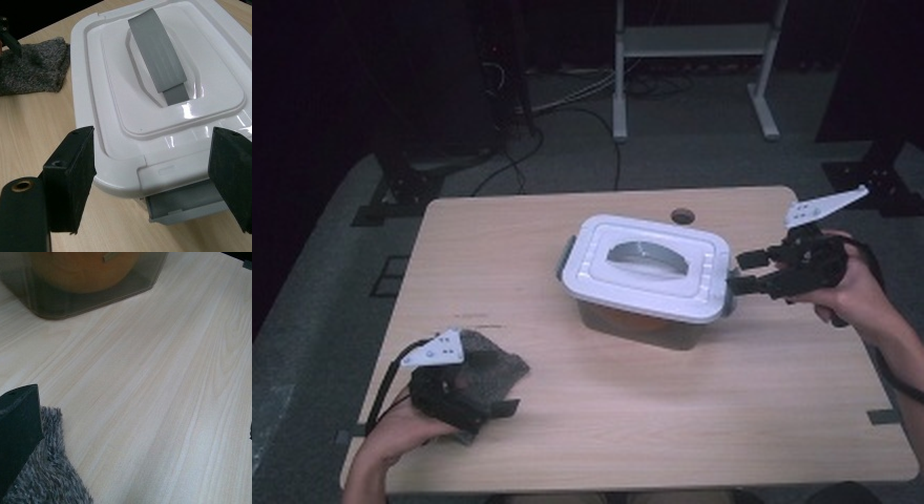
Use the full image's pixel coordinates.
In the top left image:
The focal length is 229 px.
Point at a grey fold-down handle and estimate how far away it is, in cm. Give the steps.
Location: (158, 49)
Endpoints: (145, 65), (174, 51)
Size in pixels = √((174 − 145)² + (65 − 51)²) = 32 px
True size ≈ 2.5 cm
Distance from the camera = focal length × true size / size in pixels = 229 × 2.5 / 32 = 17.9 cm
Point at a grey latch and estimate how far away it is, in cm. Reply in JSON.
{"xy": [179, 204], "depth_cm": 15.8}
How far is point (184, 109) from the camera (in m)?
0.173
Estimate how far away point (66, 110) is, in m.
0.387
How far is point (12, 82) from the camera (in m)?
0.423
